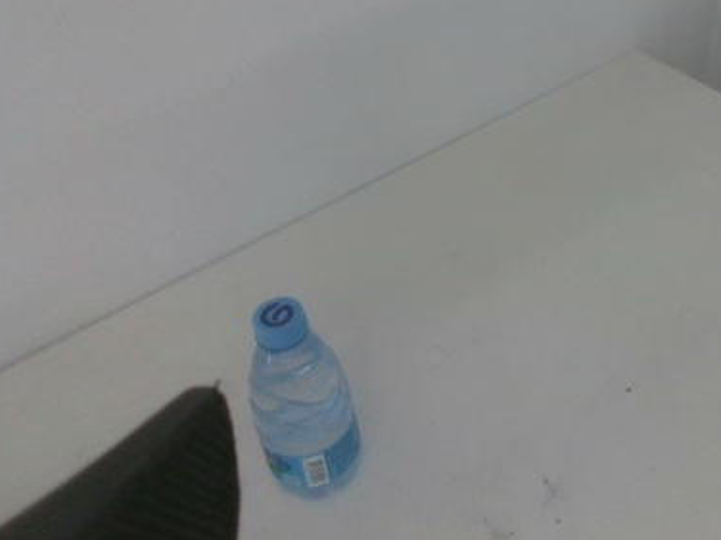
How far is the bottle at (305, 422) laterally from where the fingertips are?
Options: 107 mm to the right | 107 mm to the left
107 mm to the left

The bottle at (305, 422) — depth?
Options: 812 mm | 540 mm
540 mm

